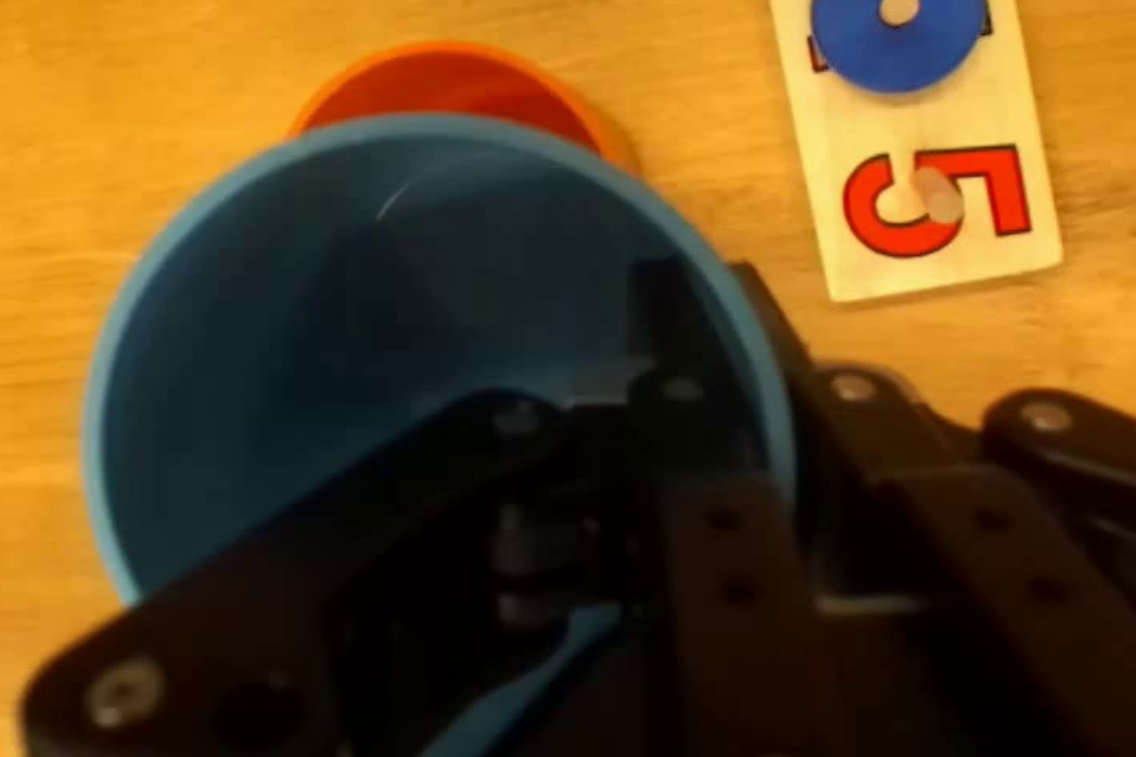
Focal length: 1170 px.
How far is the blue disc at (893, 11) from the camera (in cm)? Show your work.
True span ≈ 3.9 cm
Edges: (810, 11), (988, 11)
Span in the image = 988 − 810 = 178 px
Distance from the camera = focal length × true span / span in the image = 1170 × 3.9 / 178 = 25.6 cm
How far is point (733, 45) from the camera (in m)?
0.300
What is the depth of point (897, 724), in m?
0.084
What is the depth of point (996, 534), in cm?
9.5
